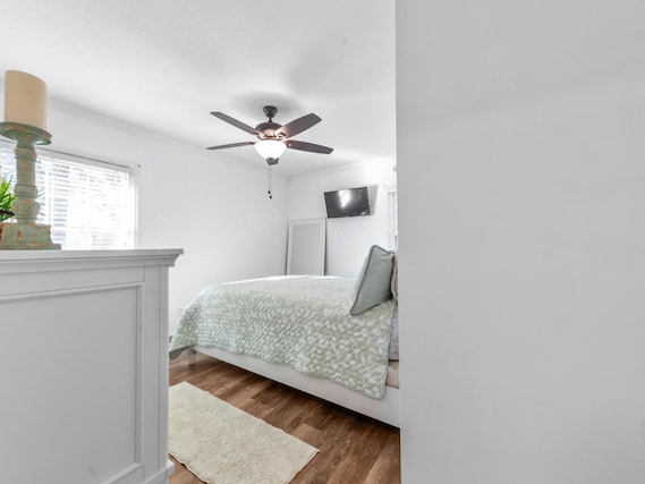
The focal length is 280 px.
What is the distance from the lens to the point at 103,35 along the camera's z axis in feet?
5.55

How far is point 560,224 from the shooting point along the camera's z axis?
0.59 meters

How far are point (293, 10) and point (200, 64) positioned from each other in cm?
85

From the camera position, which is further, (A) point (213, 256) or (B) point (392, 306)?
(A) point (213, 256)

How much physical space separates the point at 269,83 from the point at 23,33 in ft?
5.18

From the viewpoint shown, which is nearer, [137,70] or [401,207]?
[401,207]

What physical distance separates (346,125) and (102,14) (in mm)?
2199

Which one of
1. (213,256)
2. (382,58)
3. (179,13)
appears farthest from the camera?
(213,256)

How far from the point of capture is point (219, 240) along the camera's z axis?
400 centimetres

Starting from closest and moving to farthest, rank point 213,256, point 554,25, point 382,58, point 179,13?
point 554,25, point 179,13, point 382,58, point 213,256

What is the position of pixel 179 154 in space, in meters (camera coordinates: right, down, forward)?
(-1.85, -1.13, 3.46)

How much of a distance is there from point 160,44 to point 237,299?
197 centimetres

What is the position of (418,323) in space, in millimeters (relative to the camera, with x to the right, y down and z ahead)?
(244, 210, 727)

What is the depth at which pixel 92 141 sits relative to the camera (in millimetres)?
2670

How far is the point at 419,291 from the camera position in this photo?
725mm

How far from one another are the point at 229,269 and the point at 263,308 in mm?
2105

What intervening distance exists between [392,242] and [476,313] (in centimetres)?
365

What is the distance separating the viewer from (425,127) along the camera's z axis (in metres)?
0.72

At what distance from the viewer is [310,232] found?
16.4 feet

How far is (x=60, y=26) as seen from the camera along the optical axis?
5.26 feet

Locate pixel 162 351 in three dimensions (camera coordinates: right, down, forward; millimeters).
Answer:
(-579, 395, 965)

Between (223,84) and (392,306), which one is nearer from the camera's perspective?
(392,306)

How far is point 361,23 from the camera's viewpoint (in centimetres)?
168
